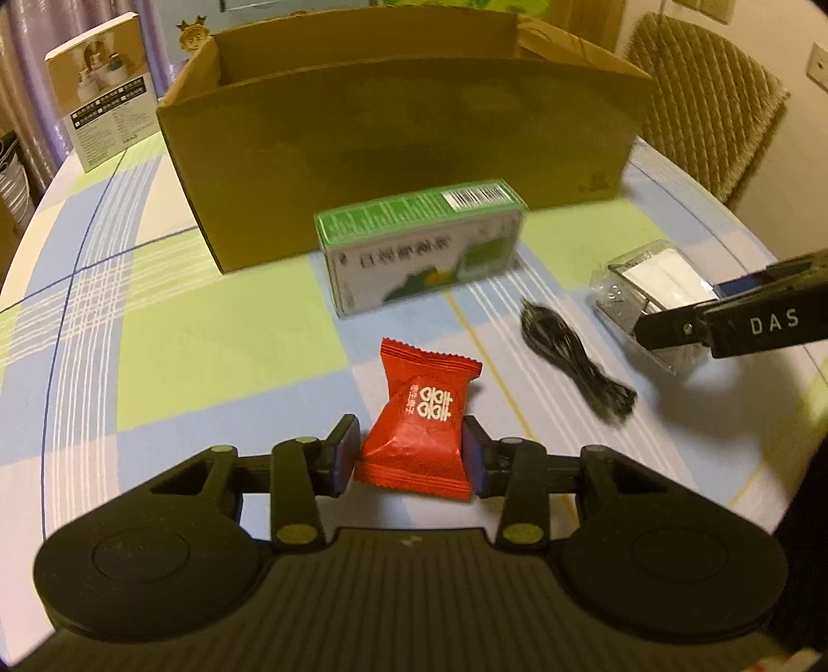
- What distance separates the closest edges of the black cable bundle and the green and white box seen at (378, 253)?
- 3 cm
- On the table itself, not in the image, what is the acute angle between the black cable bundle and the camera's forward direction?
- 35 deg
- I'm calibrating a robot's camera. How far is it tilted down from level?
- 55 deg
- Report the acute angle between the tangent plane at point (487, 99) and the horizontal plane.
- 87 deg
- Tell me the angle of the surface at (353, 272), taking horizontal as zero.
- 88 deg
